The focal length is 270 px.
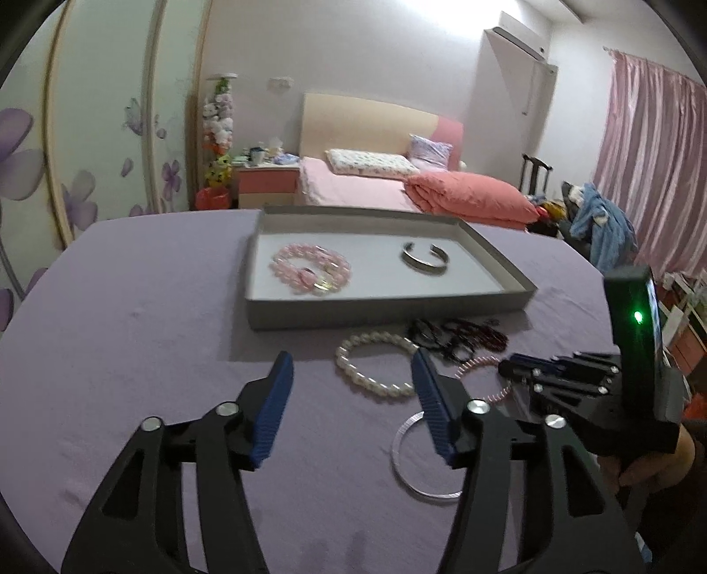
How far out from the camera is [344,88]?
5.747 ft

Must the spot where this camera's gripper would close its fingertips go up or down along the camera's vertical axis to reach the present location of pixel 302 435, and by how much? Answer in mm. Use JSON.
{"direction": "down", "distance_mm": 60}

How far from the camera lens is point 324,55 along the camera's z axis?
5.073ft

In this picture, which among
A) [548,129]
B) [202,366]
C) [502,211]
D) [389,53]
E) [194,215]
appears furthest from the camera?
[548,129]

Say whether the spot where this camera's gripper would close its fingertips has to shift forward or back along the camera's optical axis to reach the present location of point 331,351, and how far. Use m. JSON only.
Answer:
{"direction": "forward", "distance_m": 0.084}

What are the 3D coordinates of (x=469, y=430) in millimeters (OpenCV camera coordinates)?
(34, 42, 66)

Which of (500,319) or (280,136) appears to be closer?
(500,319)

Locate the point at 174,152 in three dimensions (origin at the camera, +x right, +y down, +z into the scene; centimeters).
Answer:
(-117.2, -88.0, 134.5)

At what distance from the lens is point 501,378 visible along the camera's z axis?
0.210 m

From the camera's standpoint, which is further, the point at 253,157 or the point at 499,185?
the point at 253,157

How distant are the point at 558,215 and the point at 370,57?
2052 millimetres

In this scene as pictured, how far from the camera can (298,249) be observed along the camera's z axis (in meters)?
0.314

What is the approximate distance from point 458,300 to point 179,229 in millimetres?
382

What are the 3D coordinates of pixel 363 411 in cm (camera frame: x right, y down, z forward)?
(0.7, 8.6, 17.4)

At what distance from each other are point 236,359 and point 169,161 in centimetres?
174.8

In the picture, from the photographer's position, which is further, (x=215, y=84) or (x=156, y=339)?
(x=215, y=84)

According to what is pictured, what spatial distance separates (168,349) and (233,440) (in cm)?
17.0

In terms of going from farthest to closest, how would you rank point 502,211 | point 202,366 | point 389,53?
1. point 389,53
2. point 502,211
3. point 202,366

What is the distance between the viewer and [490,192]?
1254 millimetres

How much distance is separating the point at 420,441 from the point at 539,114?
3.550 meters

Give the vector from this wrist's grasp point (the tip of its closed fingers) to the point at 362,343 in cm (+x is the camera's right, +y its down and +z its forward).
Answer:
(0.8, 1.3, 9.5)

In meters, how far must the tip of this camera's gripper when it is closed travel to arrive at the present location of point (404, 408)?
0.081

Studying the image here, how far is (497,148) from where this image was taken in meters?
2.321

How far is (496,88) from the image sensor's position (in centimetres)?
190.5

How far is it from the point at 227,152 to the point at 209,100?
18.42 inches

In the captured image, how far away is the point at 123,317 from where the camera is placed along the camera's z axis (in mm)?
196

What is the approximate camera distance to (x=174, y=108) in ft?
3.812
